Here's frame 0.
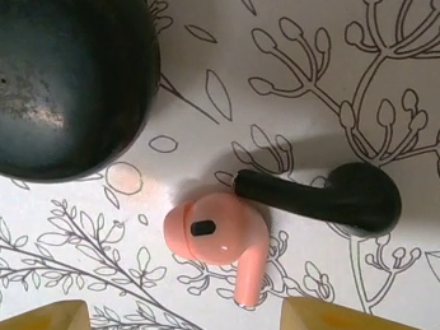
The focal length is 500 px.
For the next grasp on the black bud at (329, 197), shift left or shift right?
For the black bud at (329, 197), it's right.

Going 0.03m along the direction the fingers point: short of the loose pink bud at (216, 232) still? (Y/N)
N

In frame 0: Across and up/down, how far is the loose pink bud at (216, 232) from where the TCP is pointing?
0.007m to the right and 0.010m up, then it's aligned.

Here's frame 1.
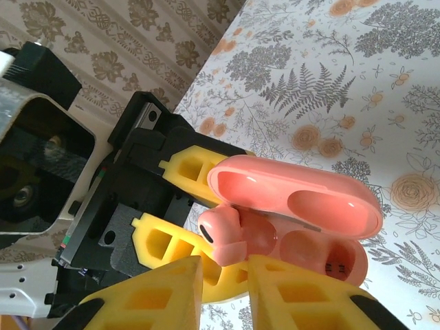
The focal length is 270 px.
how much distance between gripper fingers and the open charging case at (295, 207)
Something like 0.032m.

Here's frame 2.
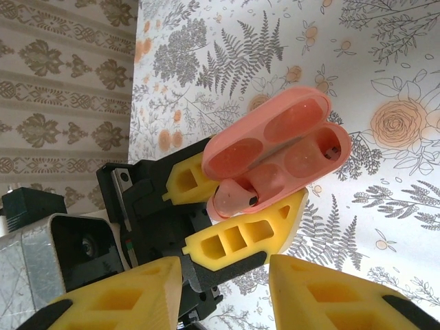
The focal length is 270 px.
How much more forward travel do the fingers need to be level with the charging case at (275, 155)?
Something like 0.030m.

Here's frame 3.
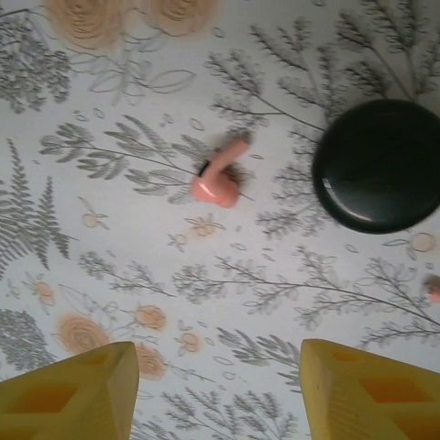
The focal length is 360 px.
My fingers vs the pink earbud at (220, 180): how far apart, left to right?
0.002m to the right or so.

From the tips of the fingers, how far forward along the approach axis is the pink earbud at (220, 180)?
I'd say 0.074m.

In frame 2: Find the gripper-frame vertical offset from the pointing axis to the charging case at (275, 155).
I'd say 0.030m up.

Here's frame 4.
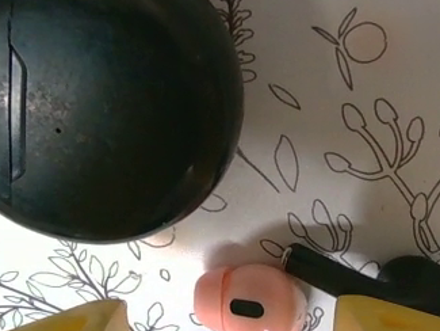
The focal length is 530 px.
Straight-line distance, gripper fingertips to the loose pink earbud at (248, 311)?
My estimate: 0.006m.

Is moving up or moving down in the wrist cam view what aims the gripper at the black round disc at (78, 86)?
In the picture, up.

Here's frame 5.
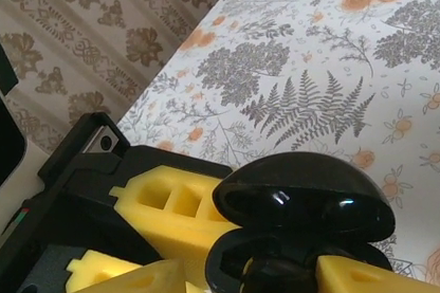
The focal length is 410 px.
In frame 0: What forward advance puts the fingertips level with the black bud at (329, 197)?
I'd say 0.013m.

